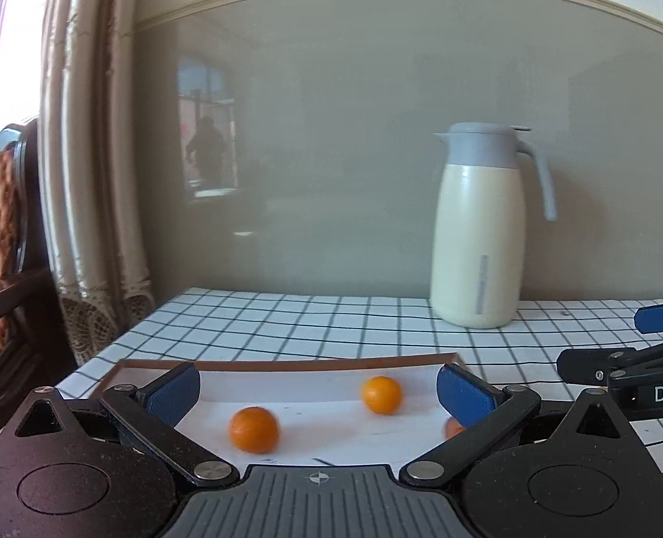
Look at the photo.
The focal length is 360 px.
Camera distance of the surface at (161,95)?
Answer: It's about 23 inches away.
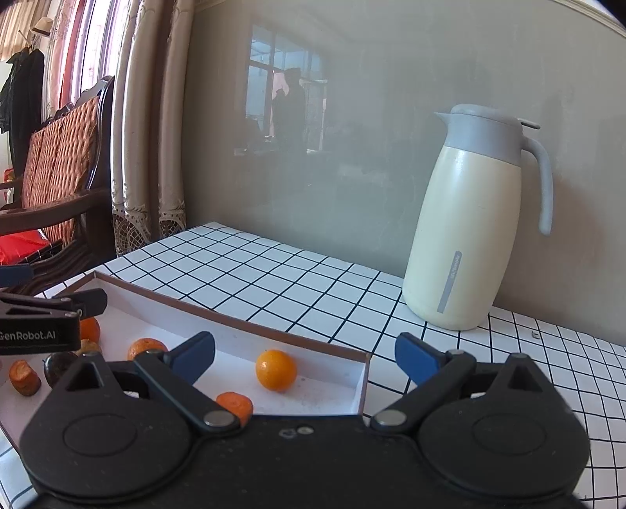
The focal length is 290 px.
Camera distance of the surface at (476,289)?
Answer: It's about 12 inches away.
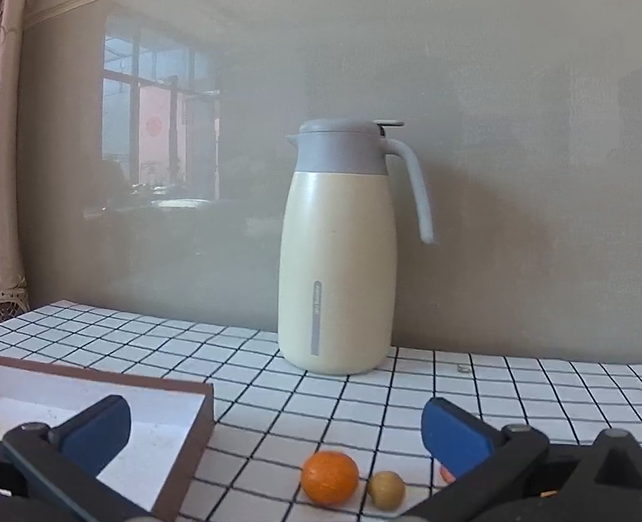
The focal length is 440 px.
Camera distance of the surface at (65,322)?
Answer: It's about 23 inches away.
